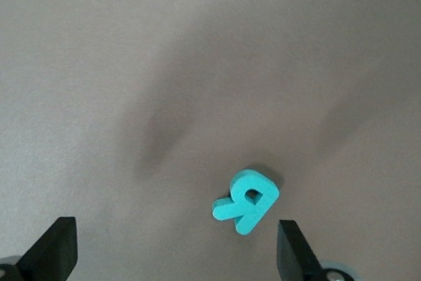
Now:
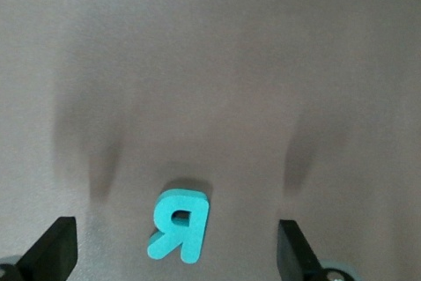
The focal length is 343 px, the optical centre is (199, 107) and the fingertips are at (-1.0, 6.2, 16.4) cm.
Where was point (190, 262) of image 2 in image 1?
[243, 233]
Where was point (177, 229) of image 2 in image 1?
[245, 204]
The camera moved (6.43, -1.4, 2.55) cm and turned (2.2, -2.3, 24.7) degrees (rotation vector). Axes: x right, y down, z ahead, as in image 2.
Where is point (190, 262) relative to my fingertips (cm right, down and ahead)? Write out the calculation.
Match in image 1: (243, 233)
Lens distortion: small
Without the rotation = (243, 233) rotated by (-2.2, 2.3, -24.7) degrees = (310, 215)
Parallax in x = 310 - 190 = 120 px
Pixels from centre = 310 - 199 = 111 px
Depth = (focal length · move right - pixels from centre · move ahead) / parallax = (343 · 6.43 - 111 · 2.55) / 120 = (2205.49 - 283.05) / 120 = 1922.44 / 120 = 16.0 cm
Right of the camera = (x - centre x) · depth / focal length = (190 - 199) · 16.0 / 343 = -0.4 cm
Down from the camera = (y - centre y) · depth / focal length = (262 - 107) · 16.0 / 343 = 7.2 cm
From the fingertips = (right, down, depth) - fingertips = (-0.4, 7.2, 16.0) - (-1.0, 6.2, 16.4) = (0.6, 1.0, -0.4) cm
Between the fingers? maybe
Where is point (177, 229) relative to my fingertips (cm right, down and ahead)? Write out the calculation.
Match in image 1: (245, 204)
Lens distortion: small
Without the rotation = (245, 204) rotated by (-2.2, 2.3, -24.7) degrees = (299, 187)
Parallax in x = 299 - 177 = 122 px
Pixels from centre = 299 - 199 = 100 px
Depth = (focal length · move right - pixels from centre · move ahead) / parallax = (343 · 6.43 - 100 · 2.55) / 122 = (2205.49 - 255) / 122 = 1950.49 / 122 = 16.0 cm
Right of the camera = (x - centre x) · depth / focal length = (177 - 199) · 16.0 / 343 = -1.0 cm
Down from the camera = (y - centre y) · depth / focal length = (229 - 107) · 16.0 / 343 = 5.7 cm
From the fingertips = (right, down, depth) - fingertips = (-1.0, 5.7, 16.0) - (-1.0, 6.2, 16.4) = (0.0, -0.5, -0.4) cm
Between the fingers? yes
